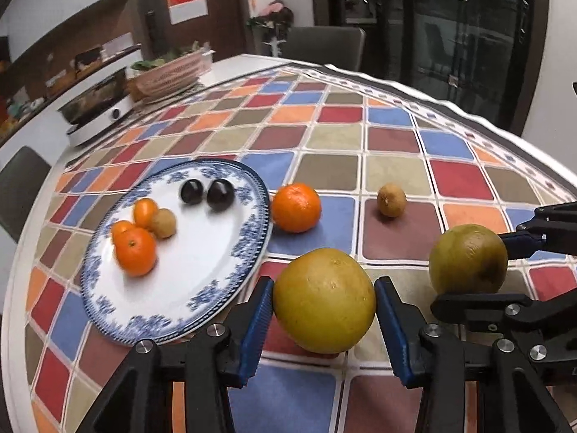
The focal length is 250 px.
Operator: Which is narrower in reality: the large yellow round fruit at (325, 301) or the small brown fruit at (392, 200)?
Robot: The small brown fruit.
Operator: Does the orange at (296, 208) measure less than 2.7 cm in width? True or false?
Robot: False.
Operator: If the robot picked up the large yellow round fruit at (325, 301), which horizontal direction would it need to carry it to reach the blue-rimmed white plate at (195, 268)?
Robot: Left.
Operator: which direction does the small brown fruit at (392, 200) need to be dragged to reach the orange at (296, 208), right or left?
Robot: Left.
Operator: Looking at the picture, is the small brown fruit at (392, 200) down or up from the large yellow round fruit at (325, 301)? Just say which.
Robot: Up.
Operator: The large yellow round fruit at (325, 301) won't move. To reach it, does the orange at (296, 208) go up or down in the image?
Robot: Down.
